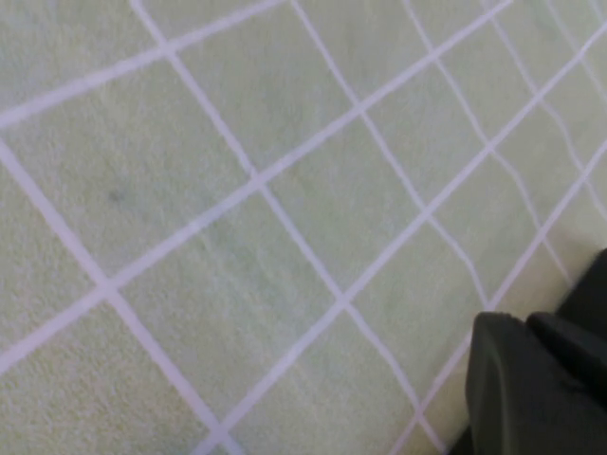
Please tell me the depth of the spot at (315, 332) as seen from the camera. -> Depth: 0.144 meters.
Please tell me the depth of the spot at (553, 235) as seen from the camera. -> Depth: 0.218 meters.
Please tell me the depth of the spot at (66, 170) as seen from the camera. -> Depth: 0.118 meters.
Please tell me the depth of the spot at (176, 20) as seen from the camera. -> Depth: 0.142 meters.
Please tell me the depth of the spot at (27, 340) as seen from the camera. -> Depth: 0.108 meters.
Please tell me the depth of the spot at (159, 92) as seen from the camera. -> Depth: 0.134 meters.
